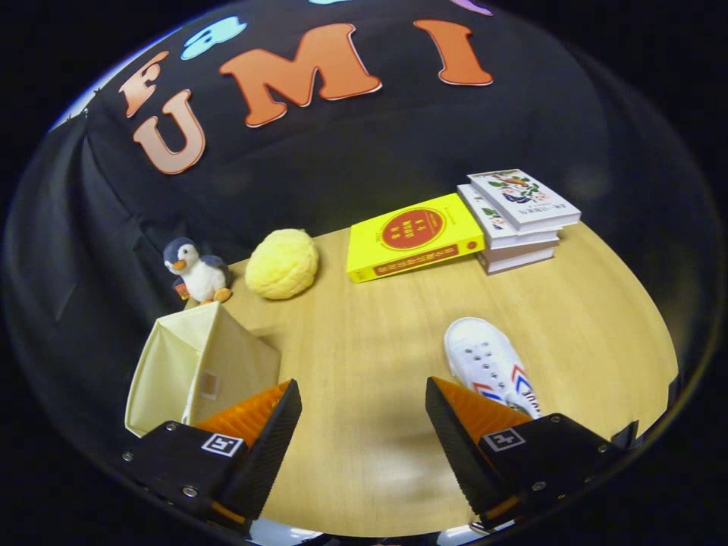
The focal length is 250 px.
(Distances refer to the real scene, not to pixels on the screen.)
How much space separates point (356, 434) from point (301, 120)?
769 millimetres

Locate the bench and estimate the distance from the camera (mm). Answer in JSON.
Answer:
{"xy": [366, 424], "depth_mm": 281}

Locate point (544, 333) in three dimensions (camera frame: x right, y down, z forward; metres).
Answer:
(0.278, 0.102, 0.300)

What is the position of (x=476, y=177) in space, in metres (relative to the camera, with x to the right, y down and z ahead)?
(0.285, -0.281, 0.543)

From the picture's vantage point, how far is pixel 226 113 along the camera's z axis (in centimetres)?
47.7

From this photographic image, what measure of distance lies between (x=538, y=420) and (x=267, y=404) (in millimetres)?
131

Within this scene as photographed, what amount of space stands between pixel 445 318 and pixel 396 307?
0.293ft

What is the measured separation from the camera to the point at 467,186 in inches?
22.37

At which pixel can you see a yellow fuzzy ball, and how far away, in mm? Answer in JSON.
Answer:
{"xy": [282, 264], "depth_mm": 468}

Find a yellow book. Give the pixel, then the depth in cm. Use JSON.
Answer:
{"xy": [412, 236], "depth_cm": 47.5}

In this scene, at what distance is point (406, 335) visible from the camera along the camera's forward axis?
1.246ft

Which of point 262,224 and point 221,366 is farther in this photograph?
point 262,224

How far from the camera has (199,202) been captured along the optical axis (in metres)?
0.705

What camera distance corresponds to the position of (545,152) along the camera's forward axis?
0.514 meters

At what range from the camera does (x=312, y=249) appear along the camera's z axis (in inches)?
20.47

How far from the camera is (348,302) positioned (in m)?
0.470

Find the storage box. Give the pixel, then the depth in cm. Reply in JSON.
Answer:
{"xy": [199, 368], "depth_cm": 22.4}

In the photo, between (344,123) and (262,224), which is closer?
(344,123)

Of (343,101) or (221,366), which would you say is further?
(343,101)

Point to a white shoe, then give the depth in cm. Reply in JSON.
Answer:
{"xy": [488, 360], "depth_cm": 25.6}

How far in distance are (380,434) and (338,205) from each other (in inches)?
25.90

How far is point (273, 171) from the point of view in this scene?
0.636m

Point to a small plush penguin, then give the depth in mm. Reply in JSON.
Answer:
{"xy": [196, 271], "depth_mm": 546}
